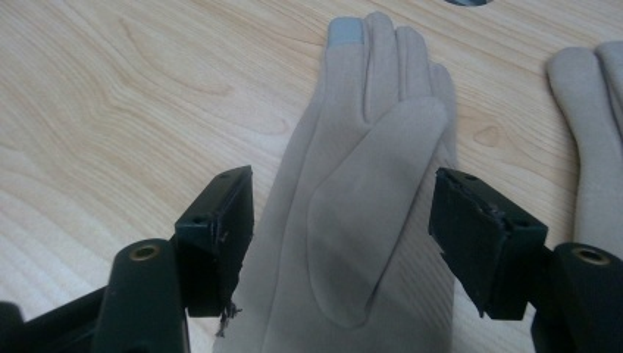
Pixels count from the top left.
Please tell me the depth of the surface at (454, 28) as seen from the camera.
200 millimetres
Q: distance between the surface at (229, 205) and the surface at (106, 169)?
119 millimetres
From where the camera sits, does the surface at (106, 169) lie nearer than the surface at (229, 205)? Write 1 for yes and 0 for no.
0
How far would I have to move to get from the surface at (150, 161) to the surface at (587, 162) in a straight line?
211 millimetres
